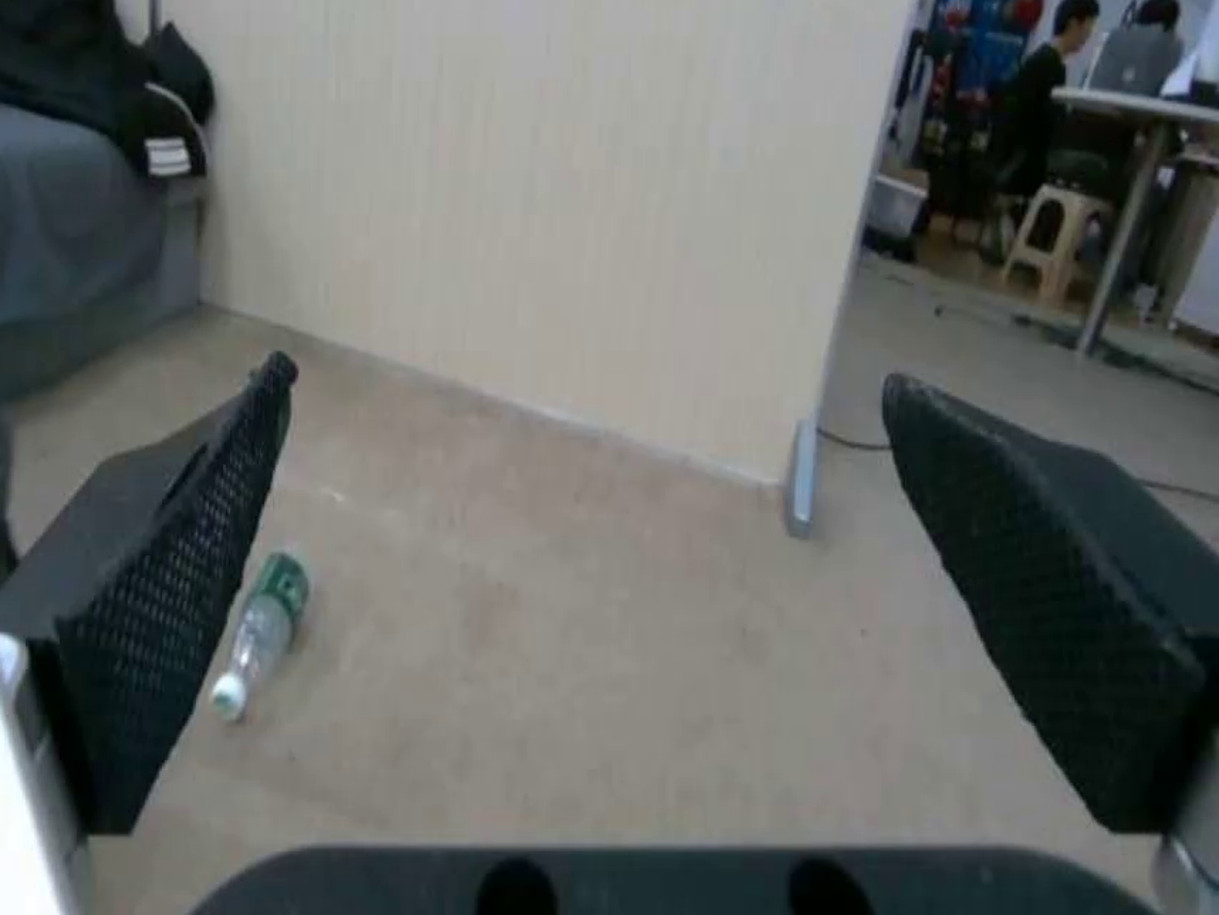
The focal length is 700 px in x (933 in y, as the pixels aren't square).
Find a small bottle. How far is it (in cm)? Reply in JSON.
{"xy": [279, 597], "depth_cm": 72.3}
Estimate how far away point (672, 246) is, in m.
1.206
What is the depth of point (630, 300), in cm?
124.3
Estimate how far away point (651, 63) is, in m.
1.144
